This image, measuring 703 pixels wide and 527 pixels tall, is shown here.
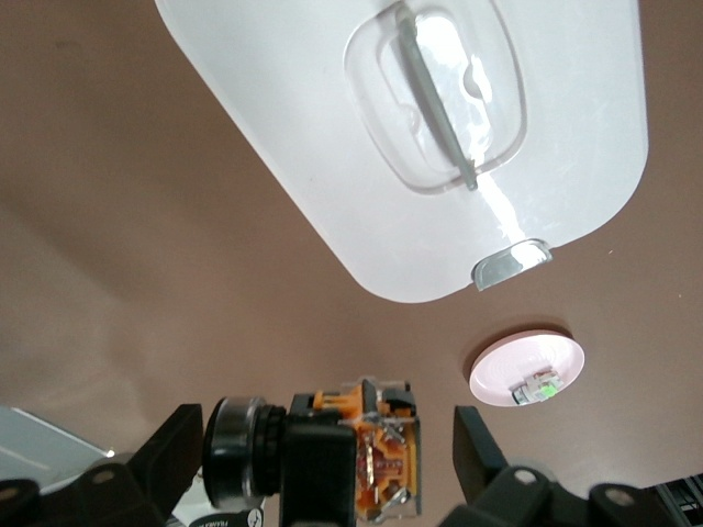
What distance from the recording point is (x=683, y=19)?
1.251ft

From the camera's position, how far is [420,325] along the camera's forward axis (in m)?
0.616

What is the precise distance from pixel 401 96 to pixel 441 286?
163 millimetres

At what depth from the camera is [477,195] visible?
30.9cm

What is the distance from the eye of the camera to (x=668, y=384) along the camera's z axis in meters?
0.759

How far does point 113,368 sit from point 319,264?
0.368 m

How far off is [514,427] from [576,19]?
75.3 cm

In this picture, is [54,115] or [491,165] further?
[54,115]

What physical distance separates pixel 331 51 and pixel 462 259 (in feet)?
0.608

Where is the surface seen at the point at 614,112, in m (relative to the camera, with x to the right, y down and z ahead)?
(0.169, -0.101, 0.274)

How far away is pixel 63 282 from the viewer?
52.4 cm

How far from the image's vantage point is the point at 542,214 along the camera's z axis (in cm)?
32.1

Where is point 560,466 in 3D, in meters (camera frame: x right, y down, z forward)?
(0.457, 0.439, 0.937)

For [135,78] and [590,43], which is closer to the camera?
[590,43]

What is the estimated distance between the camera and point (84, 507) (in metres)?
0.096

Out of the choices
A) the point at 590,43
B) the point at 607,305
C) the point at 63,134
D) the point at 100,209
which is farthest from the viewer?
the point at 607,305

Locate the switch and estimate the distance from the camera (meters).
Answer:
(374, 446), 0.148 meters

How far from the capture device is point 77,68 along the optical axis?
37.6 cm
